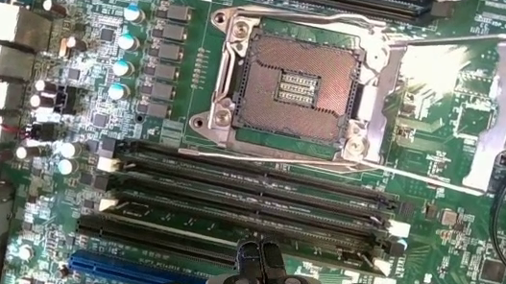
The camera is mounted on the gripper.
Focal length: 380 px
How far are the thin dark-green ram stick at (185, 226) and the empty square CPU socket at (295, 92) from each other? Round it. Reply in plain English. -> In the real scene, the thin dark-green ram stick and the empty square CPU socket are separated by 0.09 metres, point to point.
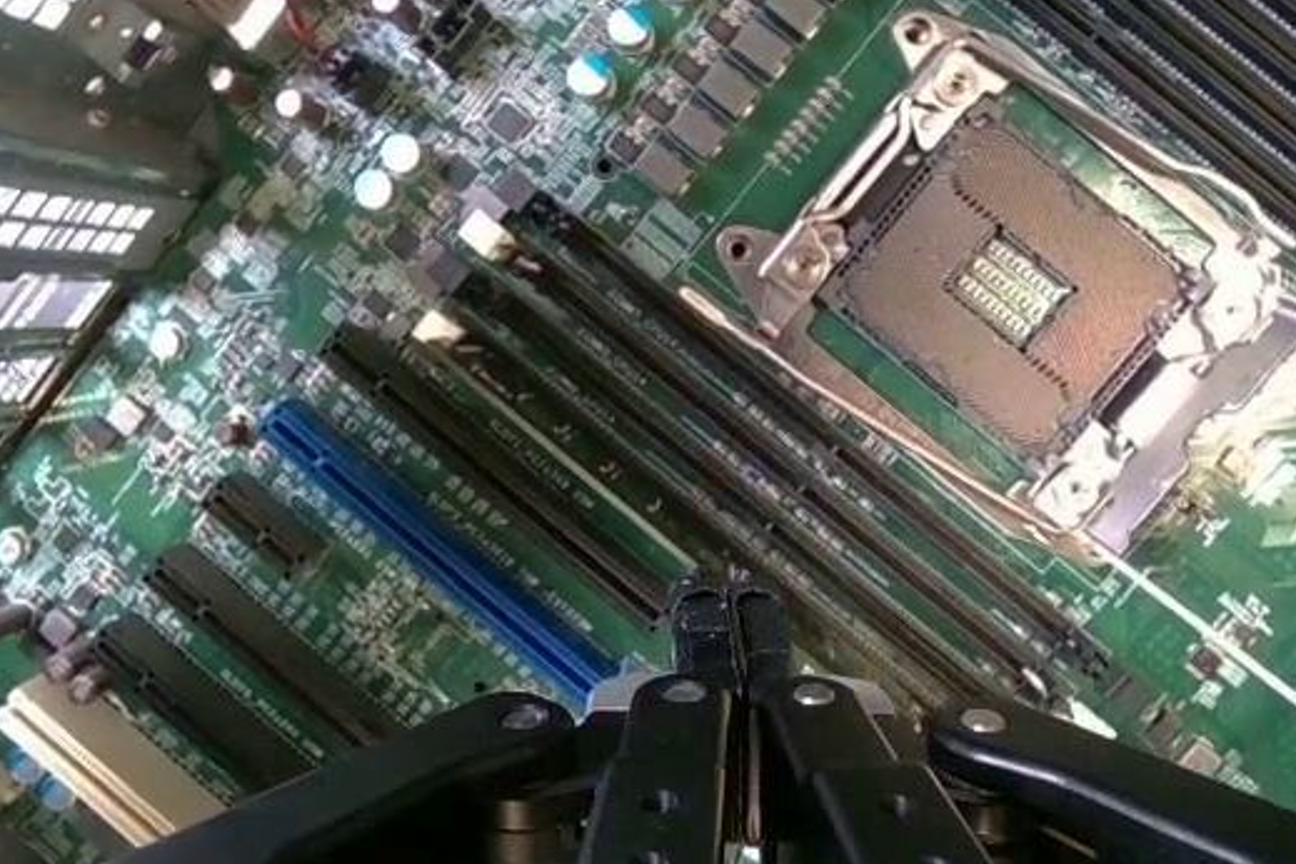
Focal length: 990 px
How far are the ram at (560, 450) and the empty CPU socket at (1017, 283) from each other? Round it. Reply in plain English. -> In the real scene, the ram and the empty CPU socket are separated by 0.10 metres, point to point.
